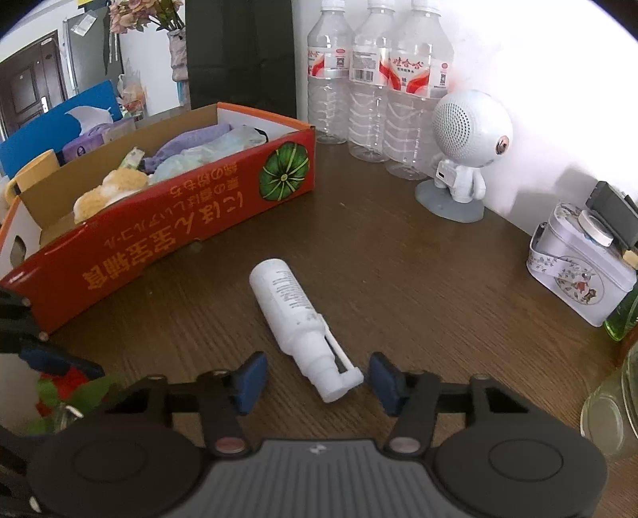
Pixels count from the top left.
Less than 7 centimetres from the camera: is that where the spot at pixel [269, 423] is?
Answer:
no
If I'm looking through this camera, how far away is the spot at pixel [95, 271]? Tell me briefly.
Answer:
18.5 centimetres, roughly.
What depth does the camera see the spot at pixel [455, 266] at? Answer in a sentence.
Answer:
Its depth is about 23.5 centimetres.
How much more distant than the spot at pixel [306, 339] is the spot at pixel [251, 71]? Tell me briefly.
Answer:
21.2 centimetres farther.
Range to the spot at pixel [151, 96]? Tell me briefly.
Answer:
Maybe 129.3 centimetres.
